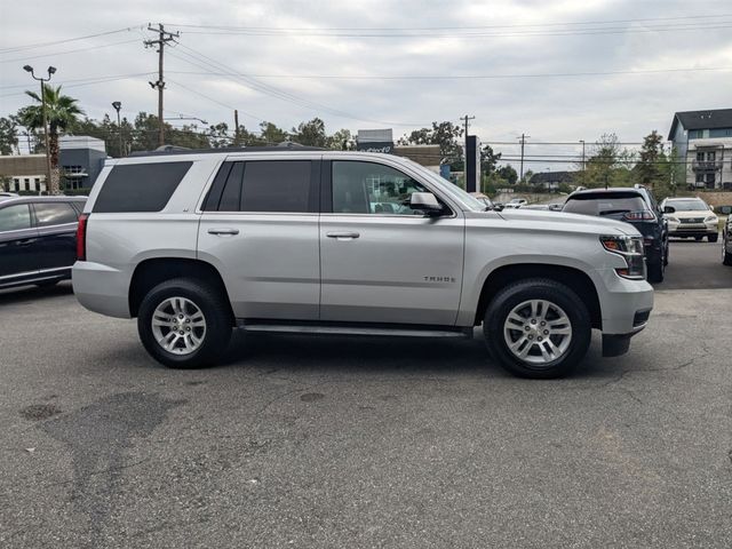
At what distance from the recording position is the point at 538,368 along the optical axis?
542 centimetres

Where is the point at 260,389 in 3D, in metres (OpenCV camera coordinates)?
(-0.87, 0.94, 5.33)

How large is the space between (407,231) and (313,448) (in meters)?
2.18

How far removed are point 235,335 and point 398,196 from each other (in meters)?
2.91

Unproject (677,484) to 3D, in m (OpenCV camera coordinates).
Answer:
(1.68, 1.13, 3.50)

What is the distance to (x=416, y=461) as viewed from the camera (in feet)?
12.6

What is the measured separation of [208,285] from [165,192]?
0.96 metres

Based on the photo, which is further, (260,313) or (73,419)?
(260,313)

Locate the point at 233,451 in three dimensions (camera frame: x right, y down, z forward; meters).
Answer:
(-0.82, 1.09, 4.03)

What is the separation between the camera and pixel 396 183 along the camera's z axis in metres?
5.73

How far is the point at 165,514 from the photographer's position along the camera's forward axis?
324 centimetres

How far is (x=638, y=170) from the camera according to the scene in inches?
2899

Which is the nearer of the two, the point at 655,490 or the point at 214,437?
the point at 655,490

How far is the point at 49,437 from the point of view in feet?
14.0

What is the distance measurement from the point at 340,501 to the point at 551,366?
8.84ft

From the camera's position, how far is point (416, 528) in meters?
3.06

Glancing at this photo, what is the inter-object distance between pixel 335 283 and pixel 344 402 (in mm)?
1117

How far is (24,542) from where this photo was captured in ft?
9.75

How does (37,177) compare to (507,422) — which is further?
(37,177)

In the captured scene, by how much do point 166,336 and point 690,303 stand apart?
284 inches

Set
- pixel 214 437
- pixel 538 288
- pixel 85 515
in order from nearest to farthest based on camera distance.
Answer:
pixel 85 515, pixel 214 437, pixel 538 288

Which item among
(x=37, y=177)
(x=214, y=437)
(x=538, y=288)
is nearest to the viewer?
(x=214, y=437)

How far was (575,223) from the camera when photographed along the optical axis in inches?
215
